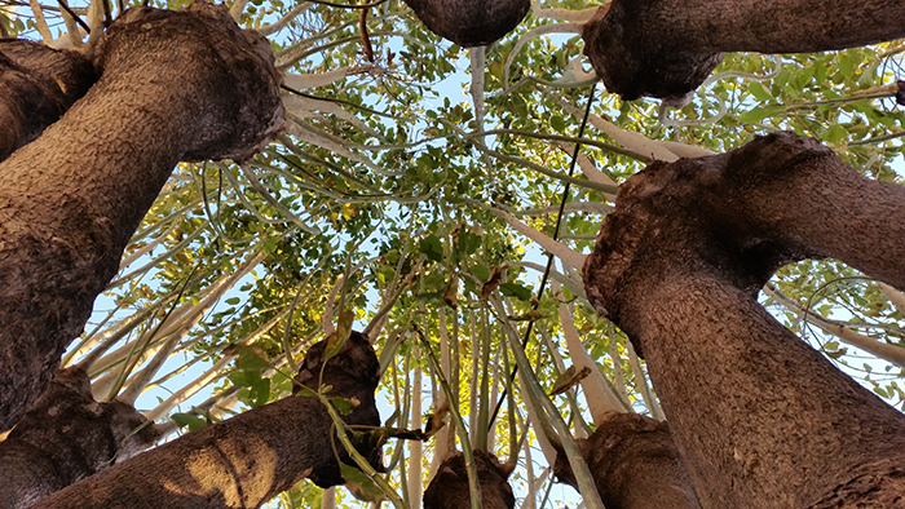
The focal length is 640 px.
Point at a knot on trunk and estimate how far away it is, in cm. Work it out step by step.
Location: (706, 224)
Edges: (585, 283), (835, 156)
Size in pixels = √((835 - 585)² + (283 - 156)²) = 280 px
Real size ≈ 35.0 cm
Distance from the camera = focal length · real size / size in pixels = 640 · 35.0 / 280 = 80.0 cm
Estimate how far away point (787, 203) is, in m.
0.716
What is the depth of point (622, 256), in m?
0.818
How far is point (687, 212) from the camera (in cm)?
79.9
